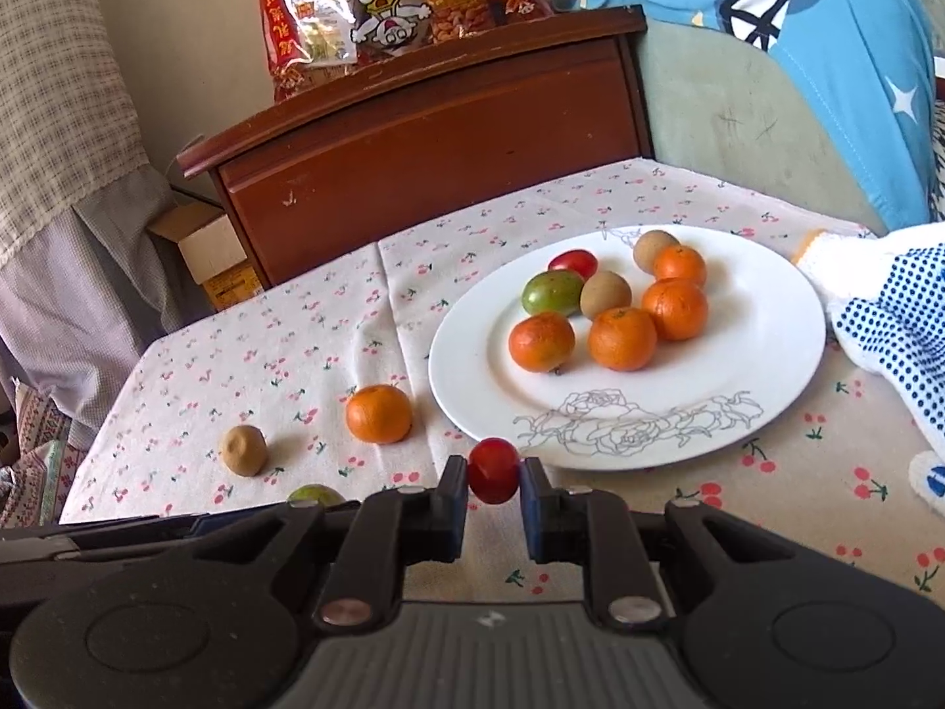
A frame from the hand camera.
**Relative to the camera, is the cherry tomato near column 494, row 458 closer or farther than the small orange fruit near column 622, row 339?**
closer

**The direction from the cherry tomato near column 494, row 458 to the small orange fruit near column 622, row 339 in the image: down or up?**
up

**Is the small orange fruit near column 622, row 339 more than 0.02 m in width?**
yes

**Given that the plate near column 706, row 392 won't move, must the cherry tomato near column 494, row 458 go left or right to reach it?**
right

